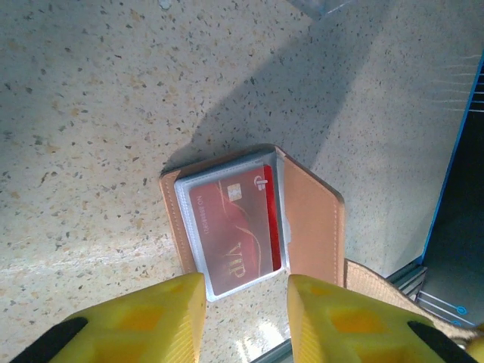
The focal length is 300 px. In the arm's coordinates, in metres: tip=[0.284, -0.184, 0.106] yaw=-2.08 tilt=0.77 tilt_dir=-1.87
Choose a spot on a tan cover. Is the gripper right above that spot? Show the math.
Tan cover: at (314, 219)
Where the gripper would land: (125, 203)
Gap right in the picture ≈ 0.065 m
Gap up in the picture ≈ -0.004 m
Picture right, in the arm's axes = (cos(yaw), sin(yaw)) = (cos(-2.08), sin(-2.08)) = (-0.487, -0.873)
Picture up, in the arm's axes = (-sin(yaw), cos(yaw)) = (0.873, -0.487)
Move = gap right × picture right + gap up × picture up = 0.065 × (-0.487, -0.873) + (-0.004) × (0.873, -0.487) = (-0.035, -0.055) m
Goal = tip + move = (0.284, -0.184) + (-0.035, -0.055) = (0.249, -0.239) m
Length of the move = √((-0.035)² + (-0.055)²) = 0.065 m
Lined up (within 0.02 m)? 0.065 ≥ 0.02, so no
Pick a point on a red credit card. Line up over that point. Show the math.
Red credit card: at (234, 234)
Where the gripper would land: (125, 203)
Gap right in the picture ≈ 0.053 m
Gap up in the picture ≈ -0.028 m
Picture right, in the arm's axes = (cos(yaw), sin(yaw)) = (cos(-2.08), sin(-2.08)) = (-0.487, -0.873)
Picture up, in the arm's axes = (-sin(yaw), cos(yaw)) = (0.873, -0.487)
Move = gap right × picture right + gap up × picture up = 0.053 × (-0.487, -0.873) + (-0.028) × (0.873, -0.487) = (-0.050, -0.033) m
Goal = tip + move = (0.284, -0.184) + (-0.050, -0.033) = (0.234, -0.217) m
Length of the move = √((-0.050)² + (-0.033)²) = 0.060 m
Lined up to begin with (within 0.02 m)? 0.060 ≥ 0.02, so no
